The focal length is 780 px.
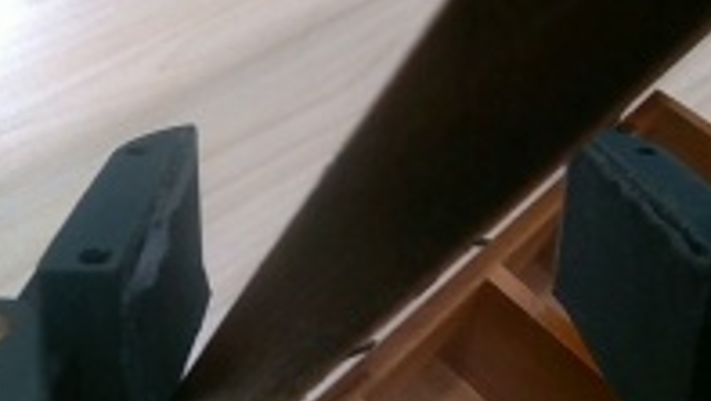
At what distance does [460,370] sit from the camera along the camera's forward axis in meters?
0.265

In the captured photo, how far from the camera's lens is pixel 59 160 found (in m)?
0.283

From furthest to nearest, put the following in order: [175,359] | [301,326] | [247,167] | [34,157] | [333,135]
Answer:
[333,135]
[247,167]
[34,157]
[175,359]
[301,326]

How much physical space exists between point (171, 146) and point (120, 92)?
230 mm

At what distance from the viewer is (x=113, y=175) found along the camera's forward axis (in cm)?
8.9

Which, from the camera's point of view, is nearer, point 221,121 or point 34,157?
point 34,157

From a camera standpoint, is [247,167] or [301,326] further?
[247,167]

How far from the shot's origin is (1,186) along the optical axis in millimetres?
270

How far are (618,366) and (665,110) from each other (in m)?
0.243

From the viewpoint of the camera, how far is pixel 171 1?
1.164 ft

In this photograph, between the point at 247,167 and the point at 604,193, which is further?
the point at 247,167

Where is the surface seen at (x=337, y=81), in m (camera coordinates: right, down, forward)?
(-0.009, -0.054, 0.348)

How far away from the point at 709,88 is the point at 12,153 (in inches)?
13.50

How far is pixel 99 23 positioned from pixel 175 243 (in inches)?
10.82

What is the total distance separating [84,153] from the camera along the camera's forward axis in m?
0.288

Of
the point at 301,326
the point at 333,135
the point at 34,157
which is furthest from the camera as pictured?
the point at 333,135

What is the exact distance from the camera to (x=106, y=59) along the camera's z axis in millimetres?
321

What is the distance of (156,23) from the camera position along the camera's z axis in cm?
34.3

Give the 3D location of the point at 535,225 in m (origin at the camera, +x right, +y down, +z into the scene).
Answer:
(0.057, 0.008, 0.253)

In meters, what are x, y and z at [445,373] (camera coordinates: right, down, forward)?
(0.029, 0.057, 0.267)

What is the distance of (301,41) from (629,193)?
288 mm

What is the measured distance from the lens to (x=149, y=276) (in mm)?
80

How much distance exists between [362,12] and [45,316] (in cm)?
33.3
